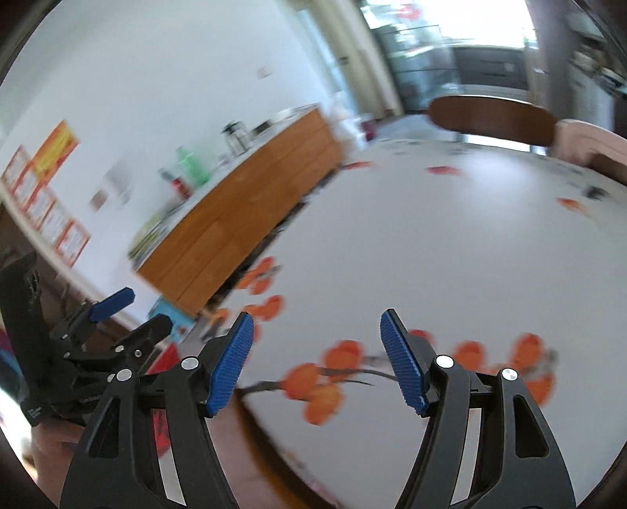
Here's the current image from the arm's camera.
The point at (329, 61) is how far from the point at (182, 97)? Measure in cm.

184.4 cm

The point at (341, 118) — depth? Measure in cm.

190.5 cm

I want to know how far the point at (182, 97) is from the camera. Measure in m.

1.220 m

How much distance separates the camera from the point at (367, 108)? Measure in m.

2.702 m

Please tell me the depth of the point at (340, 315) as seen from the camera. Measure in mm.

362 mm

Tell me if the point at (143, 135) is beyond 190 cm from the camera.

no

